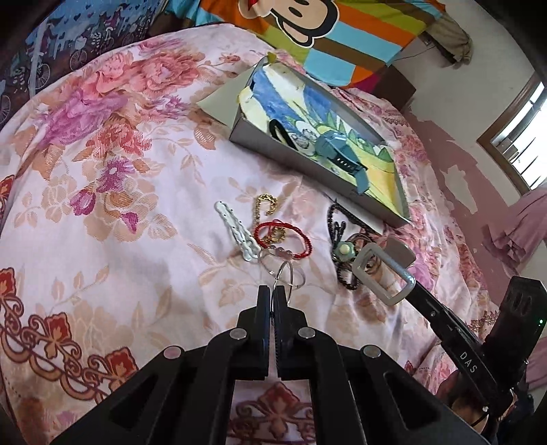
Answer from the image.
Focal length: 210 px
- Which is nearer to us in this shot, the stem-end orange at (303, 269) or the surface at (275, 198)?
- I can't answer that: there isn't a stem-end orange in the photo.
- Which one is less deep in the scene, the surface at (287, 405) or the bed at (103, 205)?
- Between the surface at (287, 405) and the bed at (103, 205), the lens is nearest to the surface at (287, 405).
